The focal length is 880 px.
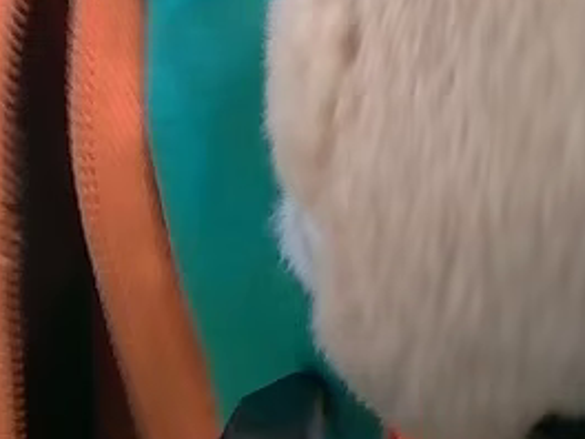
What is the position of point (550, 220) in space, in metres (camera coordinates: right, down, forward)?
(0.019, 0.000, 0.066)

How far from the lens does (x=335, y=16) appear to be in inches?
2.91

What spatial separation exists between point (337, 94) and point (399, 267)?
15mm

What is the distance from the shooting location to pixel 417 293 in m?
0.071

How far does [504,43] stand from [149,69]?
0.135 ft

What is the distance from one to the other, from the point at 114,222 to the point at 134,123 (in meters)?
0.011

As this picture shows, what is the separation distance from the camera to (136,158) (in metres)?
0.095

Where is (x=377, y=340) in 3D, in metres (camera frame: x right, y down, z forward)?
(0.007, 0.010, 0.074)

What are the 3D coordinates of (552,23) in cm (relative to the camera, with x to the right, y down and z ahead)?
(1.9, -1.4, 6.6)

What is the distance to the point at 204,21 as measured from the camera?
9.4 centimetres

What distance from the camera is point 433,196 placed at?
0.226 feet

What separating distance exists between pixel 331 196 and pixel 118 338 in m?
0.034

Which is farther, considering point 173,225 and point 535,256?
point 173,225

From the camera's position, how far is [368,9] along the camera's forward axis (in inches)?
2.84

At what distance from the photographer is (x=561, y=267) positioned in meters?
0.066

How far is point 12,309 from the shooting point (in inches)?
3.51

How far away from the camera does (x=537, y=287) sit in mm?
67
